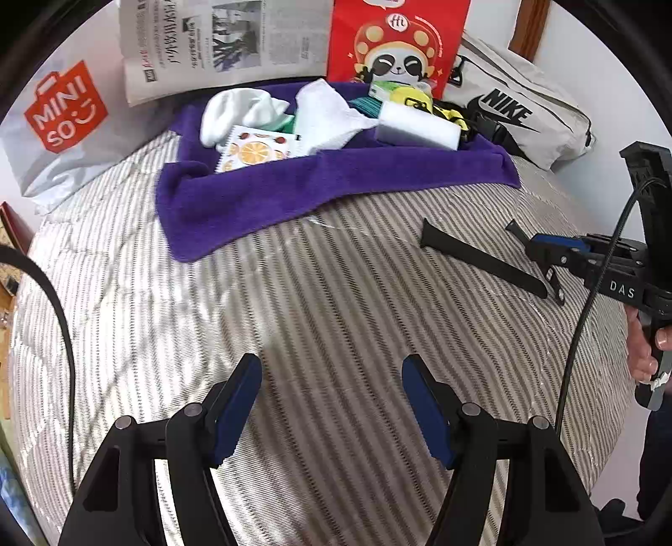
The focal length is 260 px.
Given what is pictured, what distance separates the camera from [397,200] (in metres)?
0.20

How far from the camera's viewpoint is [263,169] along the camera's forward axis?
146 mm

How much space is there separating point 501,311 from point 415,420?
10.2 centimetres

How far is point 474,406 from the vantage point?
0.07m

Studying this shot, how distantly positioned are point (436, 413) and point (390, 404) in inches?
1.97

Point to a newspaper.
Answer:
(219,46)

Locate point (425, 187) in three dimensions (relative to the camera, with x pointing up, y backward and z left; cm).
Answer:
(9.4, -20.9, -8.4)

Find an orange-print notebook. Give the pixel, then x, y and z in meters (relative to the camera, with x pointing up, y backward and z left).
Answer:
(261, 149), at (0.118, -0.186, 0.059)

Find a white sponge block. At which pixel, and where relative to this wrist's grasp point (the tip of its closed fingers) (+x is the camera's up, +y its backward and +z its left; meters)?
(420, 126), offset (0.188, -0.063, -0.082)

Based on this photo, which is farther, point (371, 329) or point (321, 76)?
point (321, 76)

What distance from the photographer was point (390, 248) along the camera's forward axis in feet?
0.57

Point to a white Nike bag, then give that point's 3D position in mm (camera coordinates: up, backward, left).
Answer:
(517,114), at (312, -282, -326)

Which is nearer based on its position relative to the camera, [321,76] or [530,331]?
[530,331]

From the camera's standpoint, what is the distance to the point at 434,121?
0.19 metres

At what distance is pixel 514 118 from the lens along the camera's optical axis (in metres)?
0.29

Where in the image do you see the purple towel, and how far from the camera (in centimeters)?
(269,189), 15.4 centimeters

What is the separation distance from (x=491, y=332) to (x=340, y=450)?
120 millimetres

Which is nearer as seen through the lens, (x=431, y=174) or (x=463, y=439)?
(x=463, y=439)

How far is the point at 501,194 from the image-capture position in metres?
0.24

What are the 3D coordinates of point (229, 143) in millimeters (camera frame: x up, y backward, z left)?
(127, -182, 88)

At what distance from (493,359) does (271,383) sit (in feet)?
0.44

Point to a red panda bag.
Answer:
(399, 42)

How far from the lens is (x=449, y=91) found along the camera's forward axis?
1.059 feet
